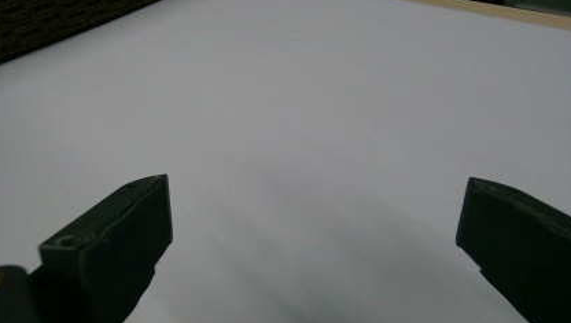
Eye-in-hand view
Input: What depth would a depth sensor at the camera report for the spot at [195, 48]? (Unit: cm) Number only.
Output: 32.3
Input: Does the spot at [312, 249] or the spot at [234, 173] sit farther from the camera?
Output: spot at [234, 173]
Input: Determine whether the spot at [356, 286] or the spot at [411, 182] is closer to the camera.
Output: spot at [356, 286]
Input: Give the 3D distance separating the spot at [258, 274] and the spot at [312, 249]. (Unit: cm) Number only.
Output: 3.1
